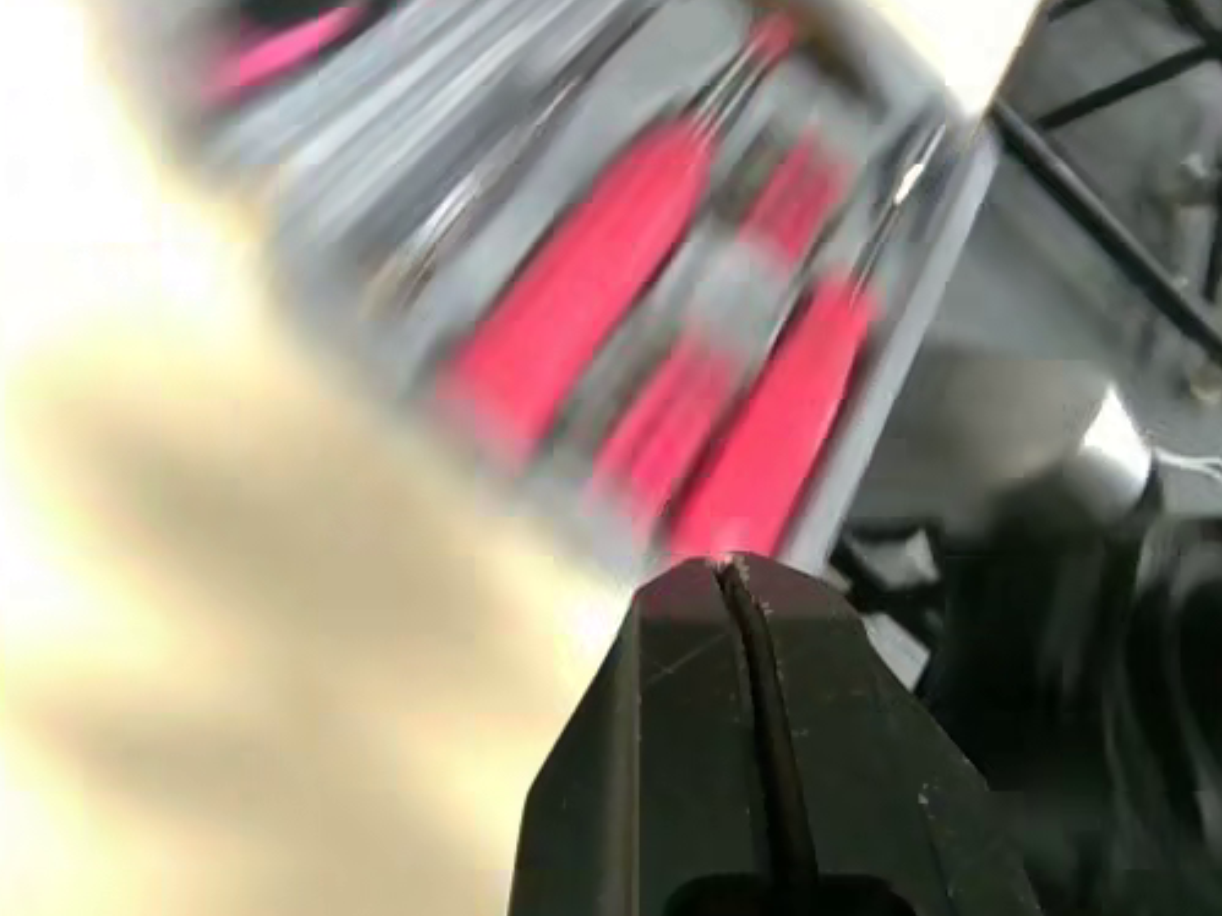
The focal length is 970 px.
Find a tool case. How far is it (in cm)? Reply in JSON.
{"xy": [537, 52], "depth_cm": 21.8}
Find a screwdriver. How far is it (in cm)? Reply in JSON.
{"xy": [515, 371], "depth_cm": 18.9}
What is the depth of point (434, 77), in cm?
20.2
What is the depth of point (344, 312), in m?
0.176
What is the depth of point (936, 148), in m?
0.288
